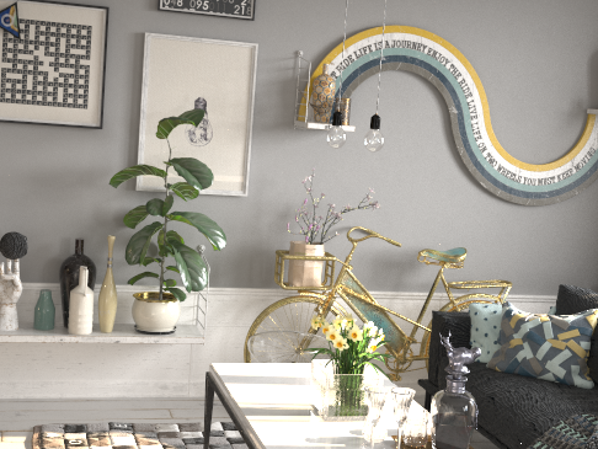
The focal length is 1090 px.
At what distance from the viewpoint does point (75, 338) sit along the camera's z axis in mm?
5427

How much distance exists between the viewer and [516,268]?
6.28 m

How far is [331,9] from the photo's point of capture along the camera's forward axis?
19.1ft

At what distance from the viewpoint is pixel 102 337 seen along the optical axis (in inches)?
215

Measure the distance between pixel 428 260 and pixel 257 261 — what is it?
38.7 inches

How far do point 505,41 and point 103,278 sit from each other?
255 centimetres

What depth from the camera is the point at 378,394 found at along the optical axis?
3447 mm

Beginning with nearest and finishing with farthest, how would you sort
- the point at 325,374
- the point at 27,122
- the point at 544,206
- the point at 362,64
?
the point at 325,374 → the point at 27,122 → the point at 362,64 → the point at 544,206

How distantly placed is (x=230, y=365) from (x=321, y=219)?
158cm

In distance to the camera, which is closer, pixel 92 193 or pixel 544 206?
pixel 92 193

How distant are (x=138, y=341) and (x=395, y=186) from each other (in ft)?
5.37

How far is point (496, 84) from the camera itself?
610 centimetres

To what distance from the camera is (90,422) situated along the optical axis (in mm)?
5352

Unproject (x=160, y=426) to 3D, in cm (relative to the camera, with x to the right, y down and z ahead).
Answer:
(-66, 97, 530)

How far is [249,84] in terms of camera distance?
5.74 metres

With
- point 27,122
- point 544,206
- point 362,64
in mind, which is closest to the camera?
point 27,122

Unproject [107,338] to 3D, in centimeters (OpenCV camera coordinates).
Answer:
(-94, 56, 547)

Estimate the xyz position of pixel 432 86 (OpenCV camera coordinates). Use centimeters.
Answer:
(74, -77, 601)

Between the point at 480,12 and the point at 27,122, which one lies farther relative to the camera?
the point at 480,12

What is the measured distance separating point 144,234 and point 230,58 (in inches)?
40.2

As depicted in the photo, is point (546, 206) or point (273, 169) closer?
point (273, 169)

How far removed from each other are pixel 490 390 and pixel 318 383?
1334 mm

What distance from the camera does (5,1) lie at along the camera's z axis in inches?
213
